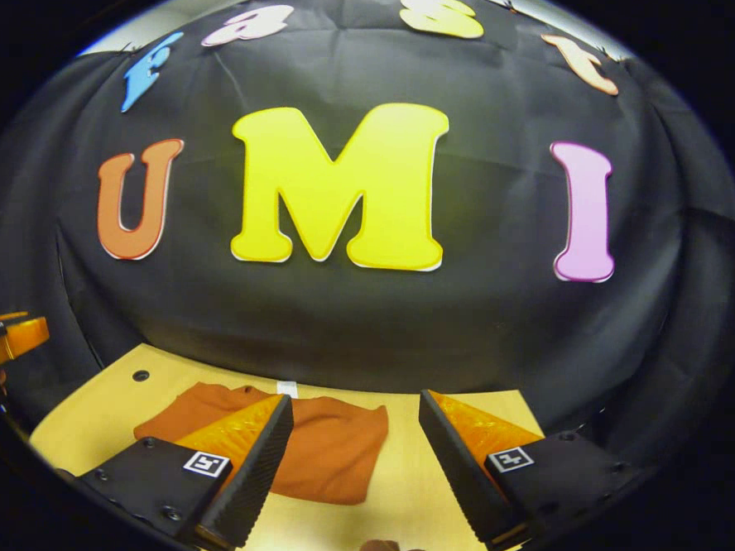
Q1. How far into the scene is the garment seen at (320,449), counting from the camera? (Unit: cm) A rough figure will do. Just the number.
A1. 37

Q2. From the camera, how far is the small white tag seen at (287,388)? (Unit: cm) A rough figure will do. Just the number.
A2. 56

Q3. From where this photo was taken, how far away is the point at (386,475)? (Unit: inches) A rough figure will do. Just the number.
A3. 13

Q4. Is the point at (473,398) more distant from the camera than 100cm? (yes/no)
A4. No

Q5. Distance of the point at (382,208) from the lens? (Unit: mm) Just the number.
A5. 400

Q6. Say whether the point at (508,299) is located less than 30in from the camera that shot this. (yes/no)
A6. Yes

